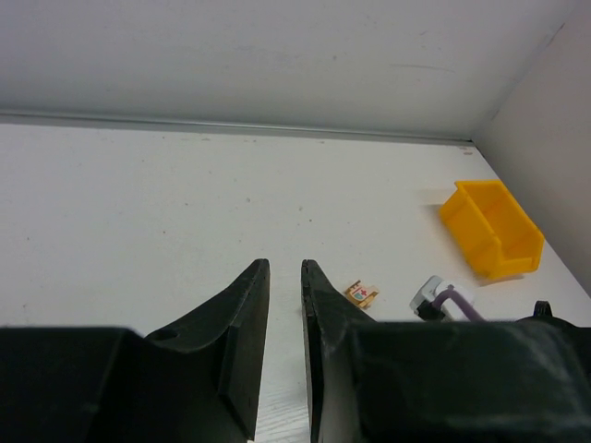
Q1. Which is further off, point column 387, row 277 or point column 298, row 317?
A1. Point column 387, row 277

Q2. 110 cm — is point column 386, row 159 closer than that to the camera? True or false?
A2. True

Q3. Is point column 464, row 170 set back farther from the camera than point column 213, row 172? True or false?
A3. True

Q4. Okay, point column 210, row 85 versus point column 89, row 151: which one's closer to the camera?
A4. Point column 89, row 151

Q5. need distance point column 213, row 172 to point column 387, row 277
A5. 32.2 cm

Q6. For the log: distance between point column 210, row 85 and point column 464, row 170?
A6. 56.2 cm

